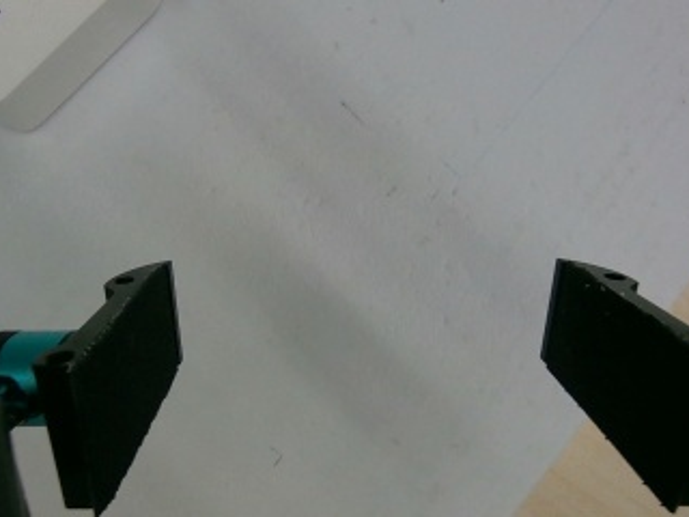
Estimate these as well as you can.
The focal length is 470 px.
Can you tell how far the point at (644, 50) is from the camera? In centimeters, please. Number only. 24.4
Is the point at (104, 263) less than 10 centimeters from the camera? No.
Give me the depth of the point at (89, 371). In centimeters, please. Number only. 6.4
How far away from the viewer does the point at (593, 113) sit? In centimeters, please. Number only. 23.7
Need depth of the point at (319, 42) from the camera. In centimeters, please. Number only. 21.2
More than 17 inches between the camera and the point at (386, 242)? No.
